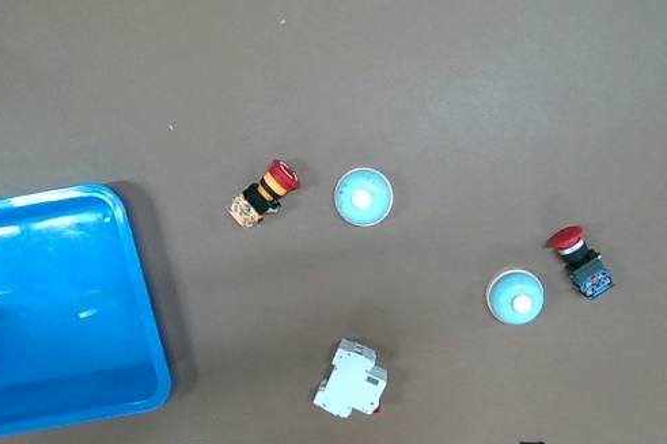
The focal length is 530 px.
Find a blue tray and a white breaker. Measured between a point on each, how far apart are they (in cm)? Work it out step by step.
Blue tray: at (59, 325), depth: about 61.3 cm
White breaker: at (355, 386), depth: about 59.2 cm
Difference in the image plane: about 35.6 cm
Depth difference = 61.3 - 59.2 = 2.1 cm
Distance = sqrt(difference in the image plane^2 + depth difference^2) = sqrt(35.6^2 + 2.1^2) = 35.7 cm
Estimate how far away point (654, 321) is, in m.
0.612
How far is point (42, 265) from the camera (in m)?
0.599
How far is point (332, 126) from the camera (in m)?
0.574
